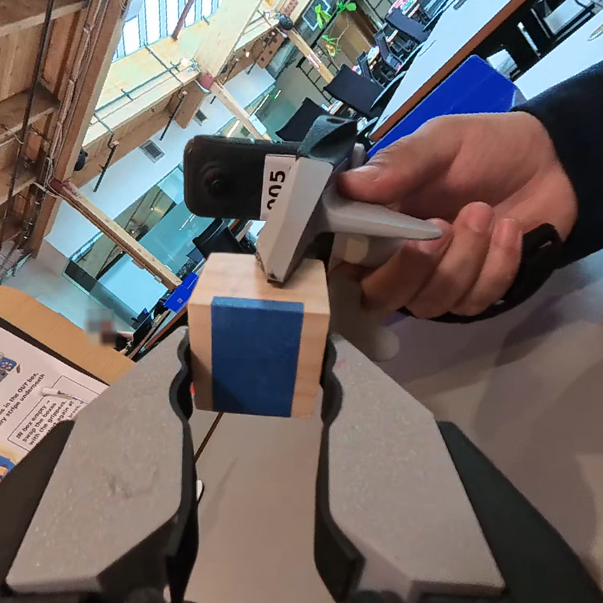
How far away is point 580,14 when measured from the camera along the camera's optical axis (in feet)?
10.49

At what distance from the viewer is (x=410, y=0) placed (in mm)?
5350

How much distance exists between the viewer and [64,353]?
432mm

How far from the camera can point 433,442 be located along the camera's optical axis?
87mm

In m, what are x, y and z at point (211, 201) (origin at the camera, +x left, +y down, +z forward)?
(0.057, -0.057, 0.267)

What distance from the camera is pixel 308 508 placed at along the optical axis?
296 millimetres

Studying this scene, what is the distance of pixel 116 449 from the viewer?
0.08 meters

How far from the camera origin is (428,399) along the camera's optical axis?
0.30 meters

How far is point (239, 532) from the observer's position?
0.34 m

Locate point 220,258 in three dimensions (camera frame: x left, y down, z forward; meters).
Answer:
(0.028, -0.012, 0.143)

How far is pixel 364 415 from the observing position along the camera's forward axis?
0.306 feet
